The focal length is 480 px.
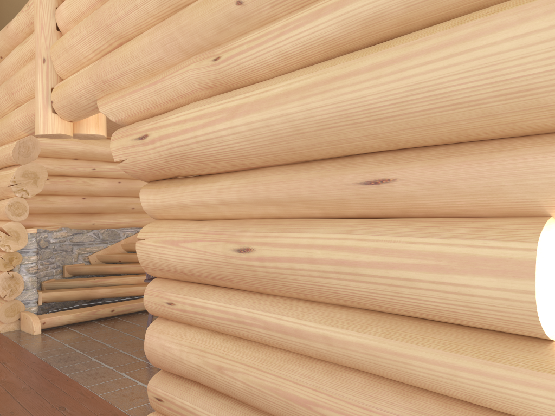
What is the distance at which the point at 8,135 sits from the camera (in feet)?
22.1

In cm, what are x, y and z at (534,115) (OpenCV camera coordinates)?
(93, -33, 173)

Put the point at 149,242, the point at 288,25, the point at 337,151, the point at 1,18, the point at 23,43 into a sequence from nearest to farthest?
1. the point at 337,151
2. the point at 288,25
3. the point at 149,242
4. the point at 23,43
5. the point at 1,18

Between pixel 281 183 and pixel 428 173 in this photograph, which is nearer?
pixel 428 173

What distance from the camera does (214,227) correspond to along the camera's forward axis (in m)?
3.12

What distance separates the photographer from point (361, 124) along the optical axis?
2.20 m

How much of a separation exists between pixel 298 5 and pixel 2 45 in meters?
6.13

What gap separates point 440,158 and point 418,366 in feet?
2.88

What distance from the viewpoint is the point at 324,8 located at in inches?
95.3

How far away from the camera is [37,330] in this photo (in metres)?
6.84

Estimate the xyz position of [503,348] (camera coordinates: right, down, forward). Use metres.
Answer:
(0.85, 0.53, 1.81)

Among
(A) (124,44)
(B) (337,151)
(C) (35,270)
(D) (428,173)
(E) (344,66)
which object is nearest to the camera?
(D) (428,173)

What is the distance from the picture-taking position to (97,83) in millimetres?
4420

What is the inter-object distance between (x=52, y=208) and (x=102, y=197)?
967 millimetres

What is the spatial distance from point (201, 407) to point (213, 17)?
100.0 inches

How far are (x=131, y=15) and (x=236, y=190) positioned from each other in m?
1.98

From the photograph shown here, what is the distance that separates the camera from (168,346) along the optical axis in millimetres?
3423

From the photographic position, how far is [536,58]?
5.33 feet

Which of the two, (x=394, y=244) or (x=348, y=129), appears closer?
(x=394, y=244)

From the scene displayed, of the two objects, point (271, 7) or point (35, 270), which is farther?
point (35, 270)

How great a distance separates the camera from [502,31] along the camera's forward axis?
5.58ft

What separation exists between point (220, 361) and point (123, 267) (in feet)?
21.2

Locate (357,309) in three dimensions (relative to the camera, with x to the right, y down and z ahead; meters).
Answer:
(0.40, 0.50, 2.38)
